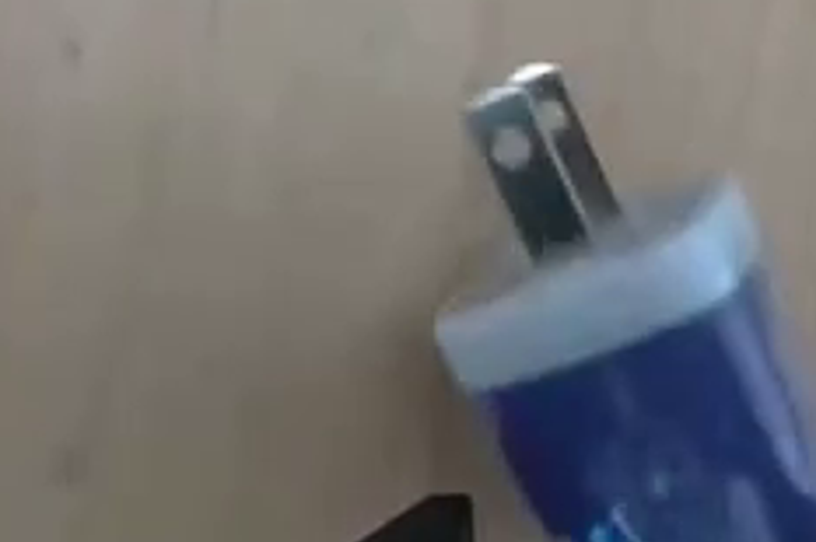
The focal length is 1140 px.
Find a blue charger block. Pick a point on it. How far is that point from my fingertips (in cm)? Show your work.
Where the fingertips would meet: pixel (685, 538), depth ≈ 10.9 cm
Blue charger block: pixel (614, 344), depth ≈ 9.6 cm
Forward = object depth - fingertip depth = 9.6 - 10.9 = -1.3 cm
Right of the fingertips ≈ -0.7 cm
Down from the fingertips ≈ -1.9 cm
Distance = √(forward² + right² + down²) = √((-1.3)² + (-0.7)² + (-1.9)²) = 2.4 cm
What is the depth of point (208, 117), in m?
0.111
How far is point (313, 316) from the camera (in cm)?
11.6
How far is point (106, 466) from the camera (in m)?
0.110
